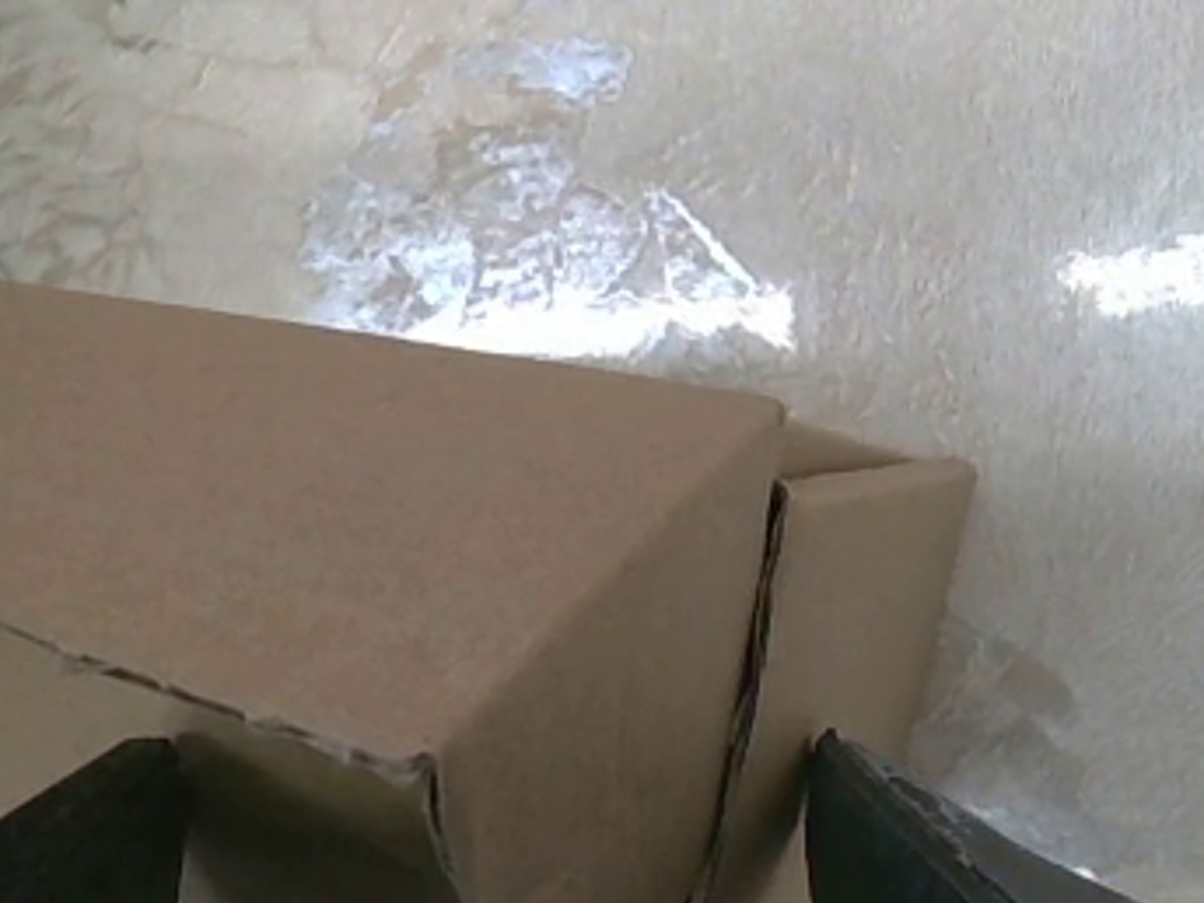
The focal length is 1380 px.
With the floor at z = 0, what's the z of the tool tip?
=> 8.5 cm
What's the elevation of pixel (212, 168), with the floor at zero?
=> 0.0 cm
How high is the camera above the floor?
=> 21.5 cm
